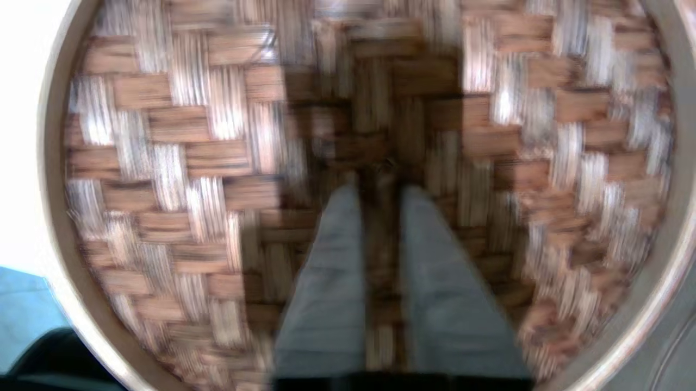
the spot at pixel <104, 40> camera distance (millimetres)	128
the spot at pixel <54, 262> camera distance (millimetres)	151
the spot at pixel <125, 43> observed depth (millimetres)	128
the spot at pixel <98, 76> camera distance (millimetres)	130
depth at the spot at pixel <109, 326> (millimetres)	161
